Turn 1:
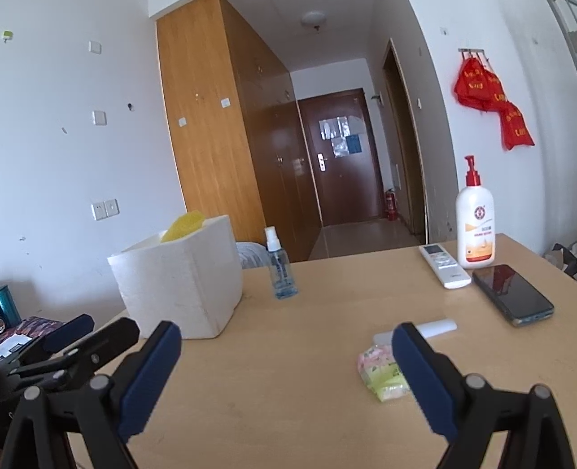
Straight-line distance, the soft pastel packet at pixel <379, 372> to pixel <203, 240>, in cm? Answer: 30.5 centimetres.
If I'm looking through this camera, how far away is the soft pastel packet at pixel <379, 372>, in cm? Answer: 23.4 centimetres.
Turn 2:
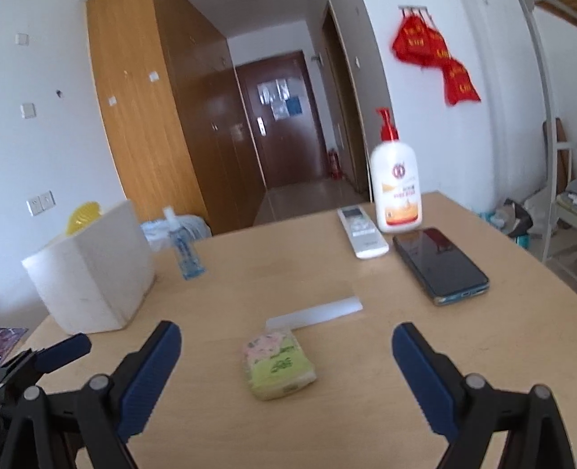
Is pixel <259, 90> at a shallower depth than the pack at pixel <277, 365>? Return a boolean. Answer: False
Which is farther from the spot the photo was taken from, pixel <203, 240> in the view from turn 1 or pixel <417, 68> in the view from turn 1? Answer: Pixel <417, 68> in the view from turn 1.
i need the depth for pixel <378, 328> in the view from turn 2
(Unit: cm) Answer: 25.3 centimetres.
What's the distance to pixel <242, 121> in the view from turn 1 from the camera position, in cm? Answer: 169.8 centimetres.
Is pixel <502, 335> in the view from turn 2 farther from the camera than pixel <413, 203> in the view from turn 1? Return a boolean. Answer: False
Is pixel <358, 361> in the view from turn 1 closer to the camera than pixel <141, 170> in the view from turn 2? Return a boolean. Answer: True
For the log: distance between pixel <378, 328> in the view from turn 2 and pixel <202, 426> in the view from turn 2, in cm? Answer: 19.0 centimetres.
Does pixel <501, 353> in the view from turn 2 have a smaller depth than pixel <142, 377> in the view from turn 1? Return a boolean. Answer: False
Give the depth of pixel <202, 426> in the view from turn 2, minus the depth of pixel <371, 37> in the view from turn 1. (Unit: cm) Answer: -237.7 centimetres.
